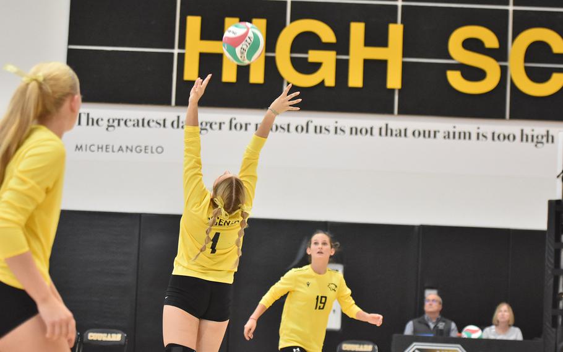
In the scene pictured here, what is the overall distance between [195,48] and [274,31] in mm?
1086

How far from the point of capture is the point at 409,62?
736 inches

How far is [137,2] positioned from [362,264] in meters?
4.68

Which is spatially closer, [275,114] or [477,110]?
[275,114]

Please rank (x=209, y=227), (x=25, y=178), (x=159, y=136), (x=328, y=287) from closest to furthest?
(x=25, y=178), (x=209, y=227), (x=328, y=287), (x=159, y=136)

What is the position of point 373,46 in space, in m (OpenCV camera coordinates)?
(1.24, -1.74, 18.69)

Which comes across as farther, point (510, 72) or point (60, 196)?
point (510, 72)

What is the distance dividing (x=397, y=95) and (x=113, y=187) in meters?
3.98

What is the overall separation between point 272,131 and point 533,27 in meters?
3.78

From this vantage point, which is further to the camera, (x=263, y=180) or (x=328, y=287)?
(x=263, y=180)

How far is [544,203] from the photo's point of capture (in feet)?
60.8

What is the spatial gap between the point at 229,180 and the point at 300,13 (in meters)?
10.3

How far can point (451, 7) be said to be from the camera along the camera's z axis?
18.9 metres

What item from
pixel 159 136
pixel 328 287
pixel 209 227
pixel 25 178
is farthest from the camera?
pixel 159 136

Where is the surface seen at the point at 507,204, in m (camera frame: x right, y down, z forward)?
(3.01, 0.38, 18.59)

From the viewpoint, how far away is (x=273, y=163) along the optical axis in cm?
1861

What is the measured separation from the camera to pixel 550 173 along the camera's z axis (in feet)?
61.0

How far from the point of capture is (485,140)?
1861cm

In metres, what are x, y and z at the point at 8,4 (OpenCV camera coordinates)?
(-3.70, -2.32, 18.89)

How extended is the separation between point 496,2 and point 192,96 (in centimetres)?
1108

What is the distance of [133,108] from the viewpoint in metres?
18.7

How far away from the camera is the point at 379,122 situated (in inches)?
734

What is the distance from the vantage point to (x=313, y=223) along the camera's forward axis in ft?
59.3
